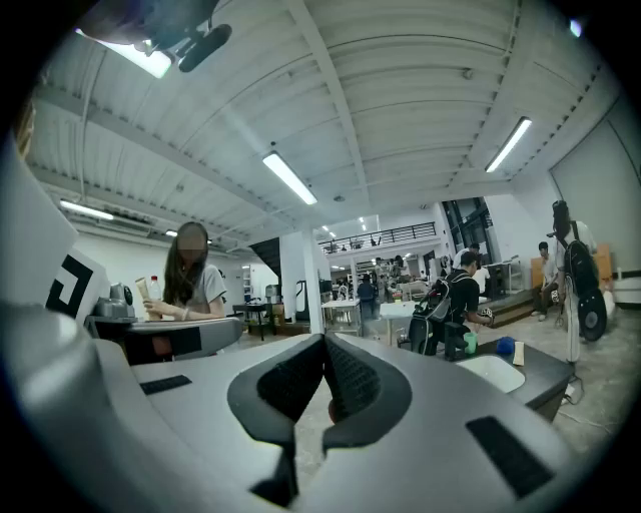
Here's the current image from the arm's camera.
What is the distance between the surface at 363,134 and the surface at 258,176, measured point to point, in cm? roughly 169.1 cm
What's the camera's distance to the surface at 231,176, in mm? roughly 2061 mm
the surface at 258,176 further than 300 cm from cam no
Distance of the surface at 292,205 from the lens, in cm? roughly 306.9 cm
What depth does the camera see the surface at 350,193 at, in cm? roughly 301.5 cm
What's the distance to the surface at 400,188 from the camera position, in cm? roughly 289.0 cm
